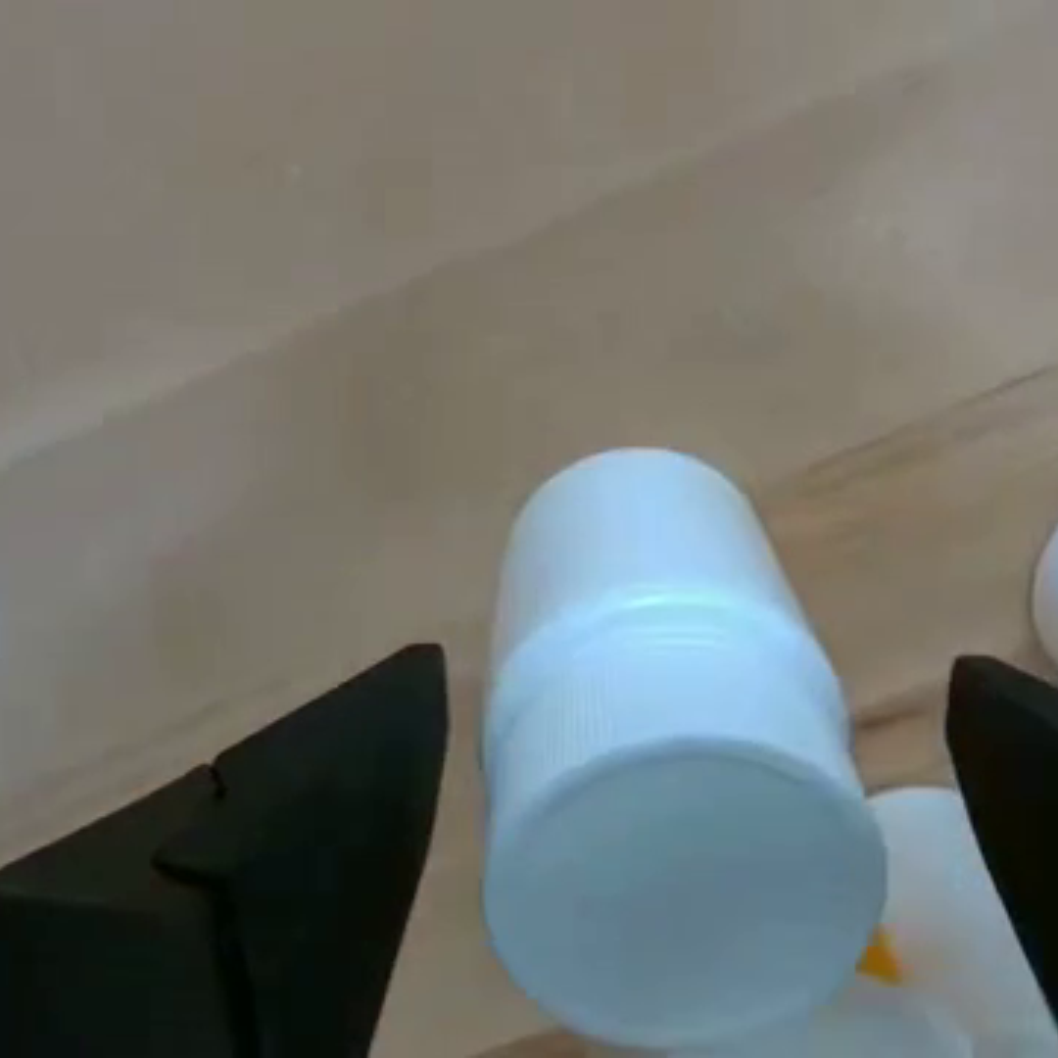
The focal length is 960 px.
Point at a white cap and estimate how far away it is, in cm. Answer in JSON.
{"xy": [689, 868], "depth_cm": 8.3}
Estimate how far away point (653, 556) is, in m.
0.106
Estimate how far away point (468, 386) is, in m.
0.136
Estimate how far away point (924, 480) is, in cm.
14.5
